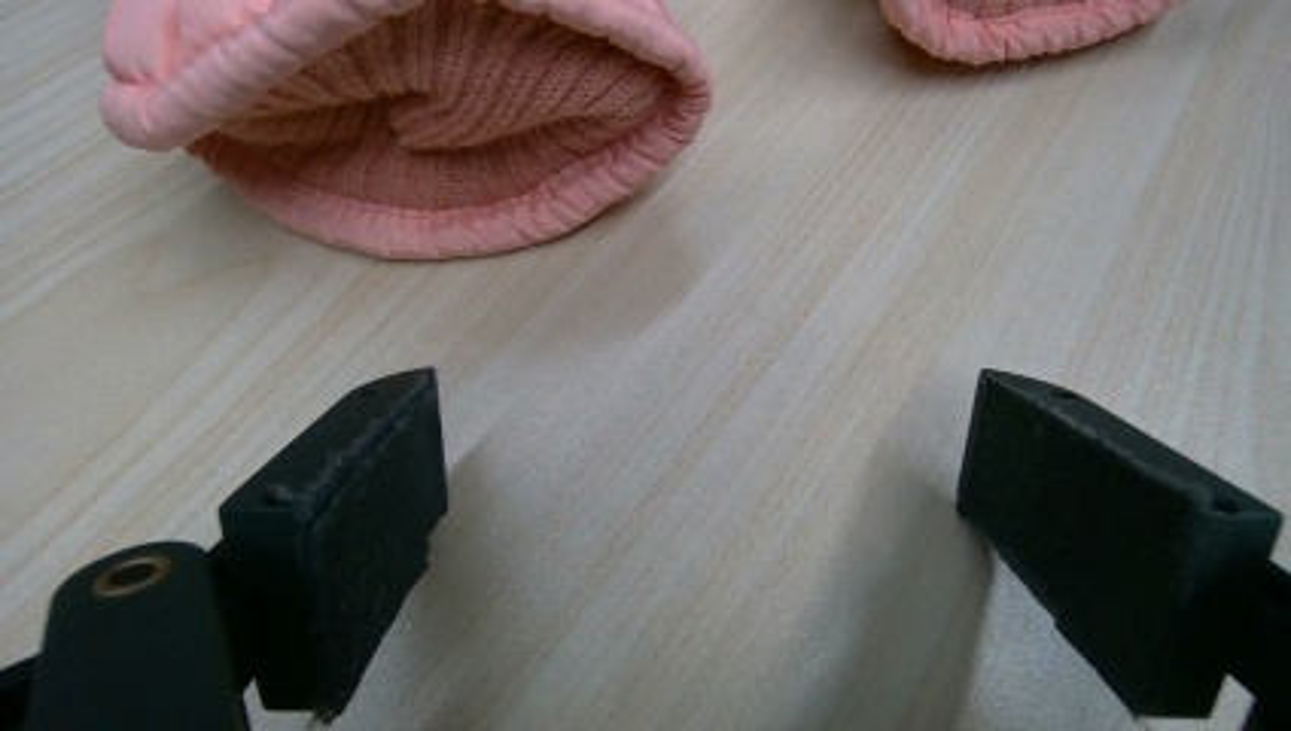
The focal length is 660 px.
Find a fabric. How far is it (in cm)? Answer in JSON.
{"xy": [433, 129], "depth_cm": 10.5}
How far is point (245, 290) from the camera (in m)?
0.121
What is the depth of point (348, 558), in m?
0.065
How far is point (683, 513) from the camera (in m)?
0.102
